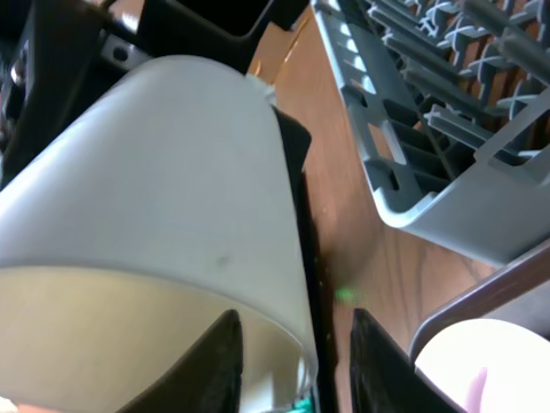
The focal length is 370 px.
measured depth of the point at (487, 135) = 9.2 inches
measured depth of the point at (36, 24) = 4.4 inches
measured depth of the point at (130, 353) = 4.5 inches
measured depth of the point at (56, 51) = 4.4 inches
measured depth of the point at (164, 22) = 5.5 inches
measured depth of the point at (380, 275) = 14.4 inches
